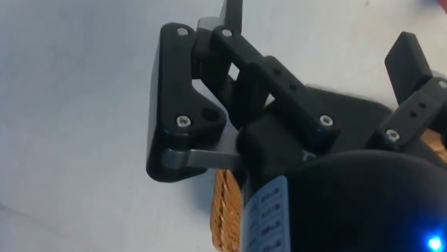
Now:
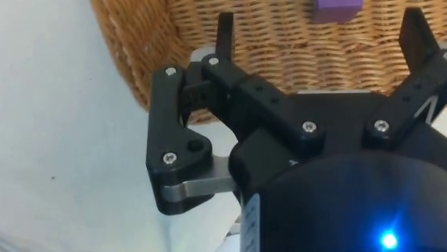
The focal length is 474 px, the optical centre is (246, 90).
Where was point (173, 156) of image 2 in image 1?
moved
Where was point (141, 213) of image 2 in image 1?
out of view
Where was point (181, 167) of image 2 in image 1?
moved
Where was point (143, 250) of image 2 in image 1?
out of view
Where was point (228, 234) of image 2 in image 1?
out of view
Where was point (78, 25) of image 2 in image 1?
hidden
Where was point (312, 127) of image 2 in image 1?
moved
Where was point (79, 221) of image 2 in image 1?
out of view
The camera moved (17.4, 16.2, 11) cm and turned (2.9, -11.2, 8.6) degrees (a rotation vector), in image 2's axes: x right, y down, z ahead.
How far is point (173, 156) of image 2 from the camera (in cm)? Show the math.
Same point in image 1: it moved, so can't triangulate
Depth ≈ 14.0 cm
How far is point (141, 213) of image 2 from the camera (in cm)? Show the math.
Same point in image 1: out of view, so can't triangulate
Depth ≈ 53.3 cm
